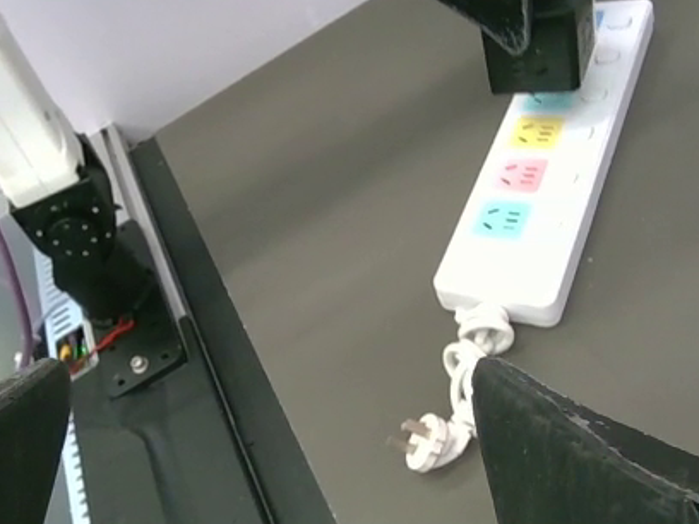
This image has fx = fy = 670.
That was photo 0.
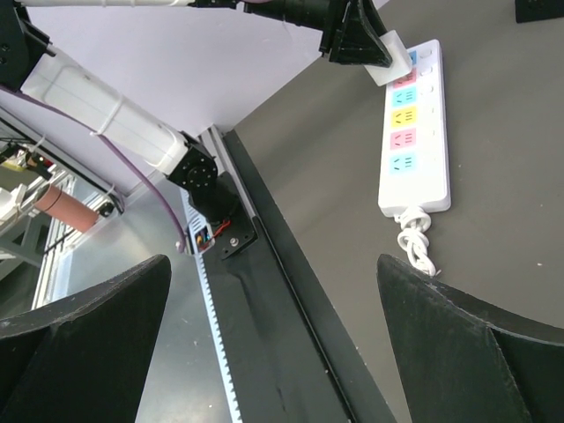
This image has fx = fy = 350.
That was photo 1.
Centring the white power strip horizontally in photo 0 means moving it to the left.
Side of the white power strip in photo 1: right.
